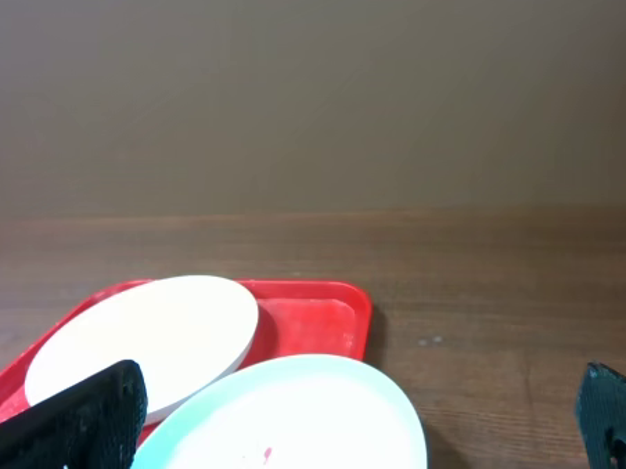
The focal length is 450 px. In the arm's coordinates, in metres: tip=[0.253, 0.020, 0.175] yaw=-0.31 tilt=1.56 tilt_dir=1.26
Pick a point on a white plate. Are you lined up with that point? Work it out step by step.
White plate: at (144, 343)
Spot straight below the gripper: below the image
Error right in the image ≈ -0.208 m
Error up in the image ≈ 0.235 m
Image right, in the arm's axes = (cos(yaw), sin(yaw)) = (cos(-0.31), sin(-0.31)) = (0.952, -0.305)
Image up, in the arm's axes = (-sin(yaw), cos(yaw)) = (0.305, 0.952)
Move = error right × image right + error up × image up = -0.208 × (0.952, -0.305) + 0.235 × (0.305, 0.952) = (-0.126, 0.287) m
Goal = tip + move = (0.253, 0.020) + (-0.126, 0.287) = (0.127, 0.307) m
Distance to move = √((-0.126)² + 0.287²) = 0.313 m
Lined up (within 0.02 m)? 0.313 ≥ 0.02, so no
